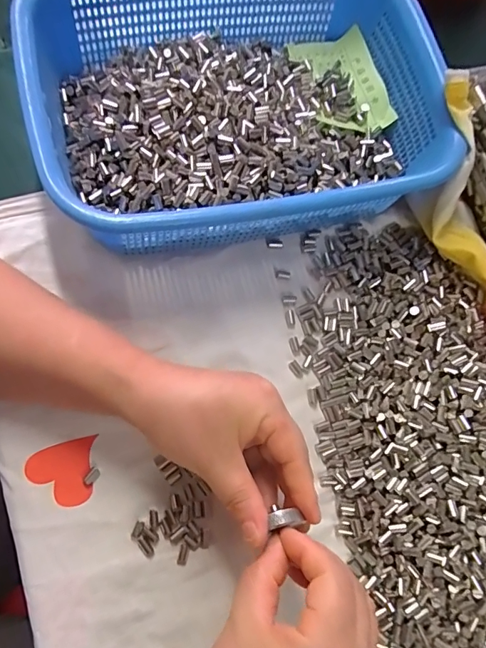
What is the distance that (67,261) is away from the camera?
1.045 feet

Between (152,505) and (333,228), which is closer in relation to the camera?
(152,505)

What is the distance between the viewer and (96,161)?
318 mm

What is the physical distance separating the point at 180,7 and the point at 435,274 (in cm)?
28.0

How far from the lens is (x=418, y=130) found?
0.357 meters

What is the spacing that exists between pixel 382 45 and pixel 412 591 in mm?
407

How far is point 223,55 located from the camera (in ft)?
1.189

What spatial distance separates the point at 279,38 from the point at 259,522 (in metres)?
0.389

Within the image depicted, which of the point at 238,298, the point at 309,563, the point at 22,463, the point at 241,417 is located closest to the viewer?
the point at 309,563

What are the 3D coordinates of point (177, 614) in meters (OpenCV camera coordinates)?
(-0.040, 0.180, 0.251)

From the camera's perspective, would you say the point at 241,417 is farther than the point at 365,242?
No

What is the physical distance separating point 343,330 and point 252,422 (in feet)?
0.439

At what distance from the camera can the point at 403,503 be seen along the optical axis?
11.34 inches

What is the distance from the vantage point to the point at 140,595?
0.825 feet

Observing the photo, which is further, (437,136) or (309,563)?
(437,136)

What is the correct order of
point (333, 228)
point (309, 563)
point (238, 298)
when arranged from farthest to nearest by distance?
point (333, 228) → point (238, 298) → point (309, 563)

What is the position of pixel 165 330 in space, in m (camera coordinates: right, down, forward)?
(-0.056, 0.006, 0.310)

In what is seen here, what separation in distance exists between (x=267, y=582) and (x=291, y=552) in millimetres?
19

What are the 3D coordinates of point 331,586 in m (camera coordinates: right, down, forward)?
(0.040, 0.119, 0.188)

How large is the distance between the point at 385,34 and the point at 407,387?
0.279m

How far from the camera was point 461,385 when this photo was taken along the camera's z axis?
31.3 cm

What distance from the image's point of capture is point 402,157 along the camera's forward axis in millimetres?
370

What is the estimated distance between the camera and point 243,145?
33.2 cm
